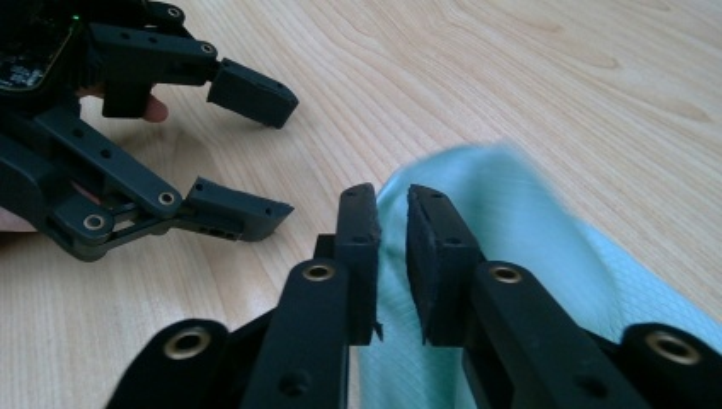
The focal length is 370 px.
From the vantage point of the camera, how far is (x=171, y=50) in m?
0.154

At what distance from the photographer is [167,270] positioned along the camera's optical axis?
16.2cm

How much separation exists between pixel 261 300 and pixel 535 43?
208mm

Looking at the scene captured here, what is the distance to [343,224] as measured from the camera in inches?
3.31

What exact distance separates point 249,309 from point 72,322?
7.6 centimetres

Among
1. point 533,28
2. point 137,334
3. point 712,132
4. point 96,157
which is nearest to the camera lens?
point 96,157

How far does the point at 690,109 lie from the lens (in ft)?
0.590

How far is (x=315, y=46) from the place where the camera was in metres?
0.237

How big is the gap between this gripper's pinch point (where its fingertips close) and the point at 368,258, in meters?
0.038

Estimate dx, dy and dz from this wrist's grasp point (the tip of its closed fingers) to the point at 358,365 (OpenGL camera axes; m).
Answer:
(-0.010, -0.051, -0.019)

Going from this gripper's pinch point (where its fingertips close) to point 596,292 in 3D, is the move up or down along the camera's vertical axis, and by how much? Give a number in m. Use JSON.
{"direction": "down", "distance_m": 0.024}

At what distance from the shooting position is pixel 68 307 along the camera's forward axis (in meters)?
0.157

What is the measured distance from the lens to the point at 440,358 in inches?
4.52

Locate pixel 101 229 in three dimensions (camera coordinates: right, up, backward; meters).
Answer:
(-0.080, -0.008, -0.113)

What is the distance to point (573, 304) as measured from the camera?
12.0 centimetres

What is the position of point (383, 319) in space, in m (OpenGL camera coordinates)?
(0.008, -0.041, -0.131)

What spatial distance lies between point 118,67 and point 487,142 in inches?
6.50

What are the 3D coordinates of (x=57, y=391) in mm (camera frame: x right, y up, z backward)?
(-115, -71, -139)

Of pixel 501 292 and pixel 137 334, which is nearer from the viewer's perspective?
pixel 501 292

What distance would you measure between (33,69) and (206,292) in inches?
3.81

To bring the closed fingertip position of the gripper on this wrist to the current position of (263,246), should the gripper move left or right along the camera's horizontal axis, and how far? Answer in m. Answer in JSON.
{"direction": "left", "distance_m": 0.052}

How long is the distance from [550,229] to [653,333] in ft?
0.301

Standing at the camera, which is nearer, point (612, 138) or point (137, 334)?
point (137, 334)

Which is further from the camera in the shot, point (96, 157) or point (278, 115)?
point (278, 115)

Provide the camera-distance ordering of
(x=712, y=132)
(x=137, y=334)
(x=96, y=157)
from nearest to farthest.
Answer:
(x=96, y=157) < (x=137, y=334) < (x=712, y=132)

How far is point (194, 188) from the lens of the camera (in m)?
0.134

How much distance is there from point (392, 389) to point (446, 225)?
73 millimetres
